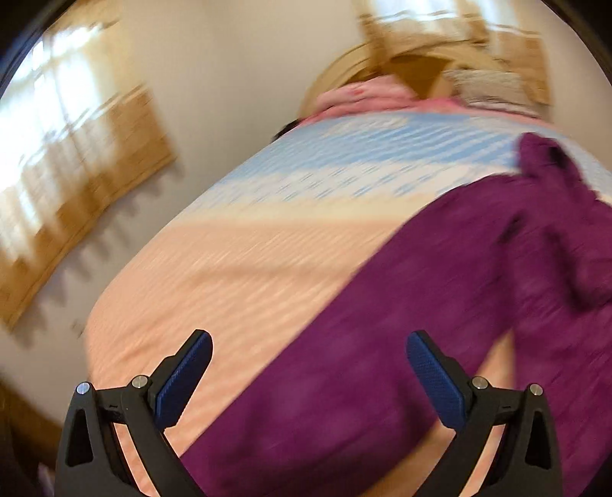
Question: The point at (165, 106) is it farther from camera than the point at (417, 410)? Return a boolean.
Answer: true

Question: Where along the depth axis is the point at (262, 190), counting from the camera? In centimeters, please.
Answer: It's about 53.1 cm away.

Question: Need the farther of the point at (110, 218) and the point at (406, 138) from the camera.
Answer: The point at (110, 218) lies farther out.

